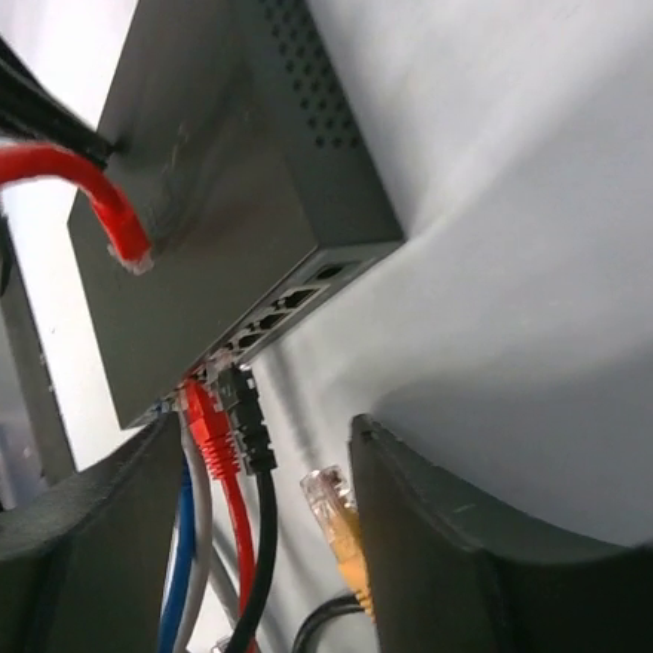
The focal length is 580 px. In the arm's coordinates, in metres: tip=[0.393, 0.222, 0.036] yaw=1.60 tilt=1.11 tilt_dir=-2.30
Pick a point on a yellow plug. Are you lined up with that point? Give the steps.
Yellow plug: pixel (330, 512)
Spot straight below the gripper: (328, 411)
Gap right in the image ≈ 0.018 m
Gap up in the image ≈ -0.020 m
Image right, in the arm's axes = (cos(yaw), sin(yaw)) = (cos(1.60), sin(1.60)) = (-0.029, 1.000)
Image up, in the arm's axes = (-sin(yaw), cos(yaw)) = (-1.000, -0.029)
Move = gap right × image right + gap up × image up = 0.018 × (-0.029, 1.000) + (-0.020) × (-1.000, -0.029) = (0.019, 0.019) m
Goal = tip + move = (0.393, 0.222) + (0.019, 0.019) = (0.412, 0.241) m
Distance to move = √(0.019² + 0.019²) = 0.027 m
Lined up (within 0.02 m)? 0.027 ≥ 0.02, so no
